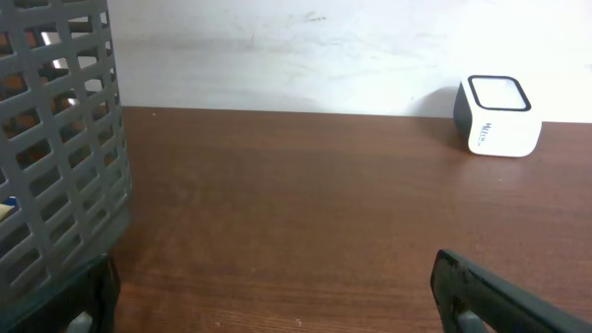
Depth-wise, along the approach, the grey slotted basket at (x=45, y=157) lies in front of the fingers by 13.3 cm.
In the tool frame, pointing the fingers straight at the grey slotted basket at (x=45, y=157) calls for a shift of 16.7 cm left and 2.9 cm down.
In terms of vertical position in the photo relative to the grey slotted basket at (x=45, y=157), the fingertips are further down.
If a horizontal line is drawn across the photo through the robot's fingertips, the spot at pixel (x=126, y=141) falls above it.
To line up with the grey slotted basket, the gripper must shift left.
